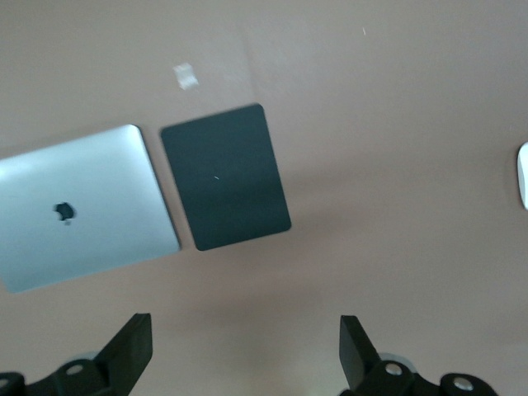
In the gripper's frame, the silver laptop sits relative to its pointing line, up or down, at two centimetres up.
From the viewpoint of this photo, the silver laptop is fifty centimetres away.
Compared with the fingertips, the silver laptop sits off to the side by twenty-eight centimetres left.
